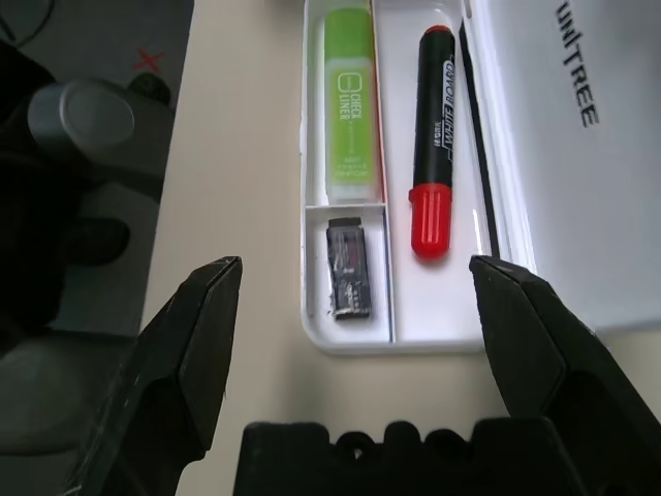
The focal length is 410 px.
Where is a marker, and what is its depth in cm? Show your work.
Location: (430, 196)
Opposite edges: (415, 142), (452, 144)
Apparent span = √((452 − 415)² + (144 − 142)²) = 37 px
Actual span ≈ 1.7 cm
Depth = focal length × actual span / apparent span = 410 × 1.7 / 37 = 18.8 cm
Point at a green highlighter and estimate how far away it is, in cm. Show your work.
Location: (349, 95)
Opposite edges: (325, 106), (375, 105)
Apparent span = √((375 − 325)² + (106 − 105)²) = 50 px
Actual span ≈ 2.4 cm
Depth = focal length × actual span / apparent span = 410 × 2.4 / 50 = 19.7 cm
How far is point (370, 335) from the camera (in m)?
0.17
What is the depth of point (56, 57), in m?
1.21
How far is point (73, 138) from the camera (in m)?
0.35
